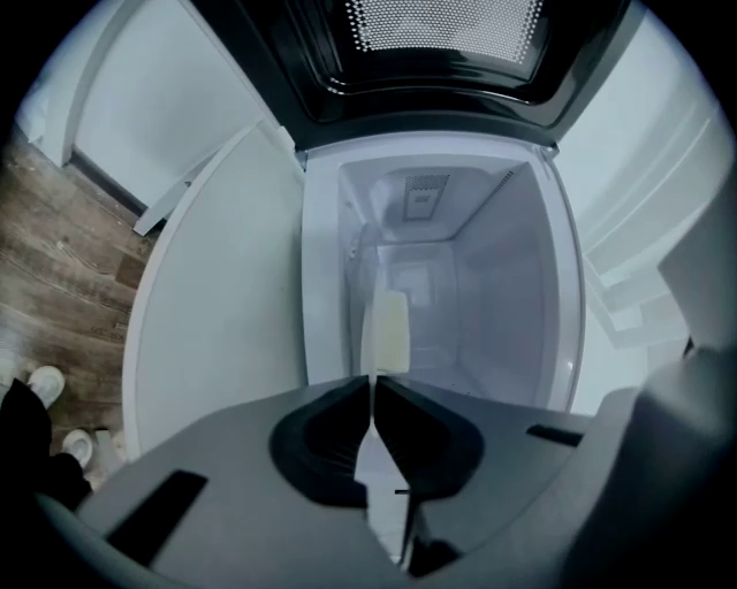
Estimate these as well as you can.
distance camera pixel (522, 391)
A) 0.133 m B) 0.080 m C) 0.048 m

A

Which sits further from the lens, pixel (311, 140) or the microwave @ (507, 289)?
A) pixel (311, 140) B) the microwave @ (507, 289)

B

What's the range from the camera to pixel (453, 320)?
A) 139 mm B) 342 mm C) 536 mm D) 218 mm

B

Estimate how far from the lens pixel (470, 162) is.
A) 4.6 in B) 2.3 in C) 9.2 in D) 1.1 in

A

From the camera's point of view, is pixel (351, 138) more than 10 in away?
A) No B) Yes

A

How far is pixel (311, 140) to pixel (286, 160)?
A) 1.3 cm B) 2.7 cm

B

